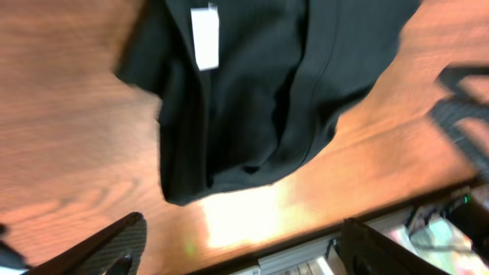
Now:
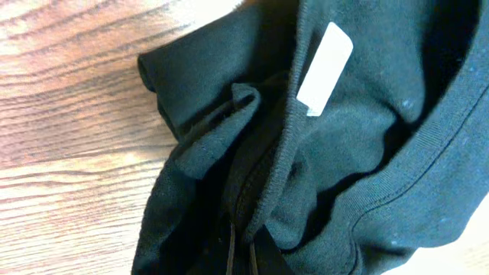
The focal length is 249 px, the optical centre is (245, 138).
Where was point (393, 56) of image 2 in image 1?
out of view
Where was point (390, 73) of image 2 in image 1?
out of view
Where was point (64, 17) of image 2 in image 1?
out of view
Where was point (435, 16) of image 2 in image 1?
out of view
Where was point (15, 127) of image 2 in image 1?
out of view
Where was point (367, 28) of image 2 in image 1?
out of view
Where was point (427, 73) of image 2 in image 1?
out of view
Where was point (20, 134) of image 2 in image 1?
out of view
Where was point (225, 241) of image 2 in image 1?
on the gripper
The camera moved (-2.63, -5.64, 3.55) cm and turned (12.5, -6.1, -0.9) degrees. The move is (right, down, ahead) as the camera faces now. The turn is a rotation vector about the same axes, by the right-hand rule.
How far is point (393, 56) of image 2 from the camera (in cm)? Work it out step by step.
In image 1: out of view, so can't triangulate
Depth: about 15.8 cm
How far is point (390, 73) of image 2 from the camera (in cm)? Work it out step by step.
In image 1: out of view, so can't triangulate
Depth: about 16.0 cm
